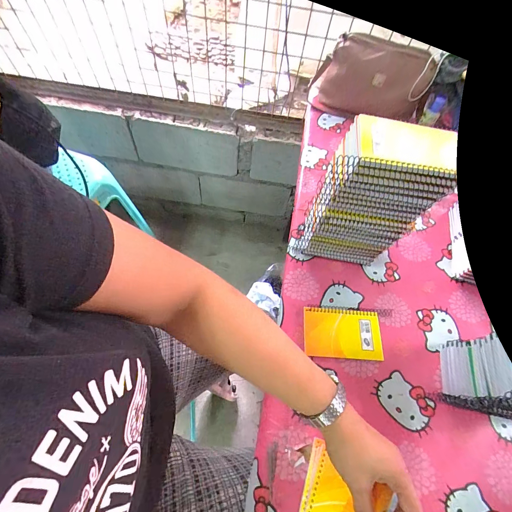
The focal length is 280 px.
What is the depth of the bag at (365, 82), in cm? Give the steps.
Edge pixels: (320, 66), (425, 94)
Actual span ≈ 27.9 cm
Span in the image = √((425 - 320)² + (94 - 66)²) = 109 px
Depth = focal length × actual span / span in the image = 280 × 27.9 / 109 = 71.7 cm
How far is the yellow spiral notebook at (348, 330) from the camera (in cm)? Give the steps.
Edge pixels: (303, 331), (381, 336)
Actual span ≈ 13.4 cm
Span in the image = √((381 - 303)² + (336 - 331)²) = 78 px
Depth = focal length × actual span / span in the image = 280 × 13.4 / 78 = 48.1 cm
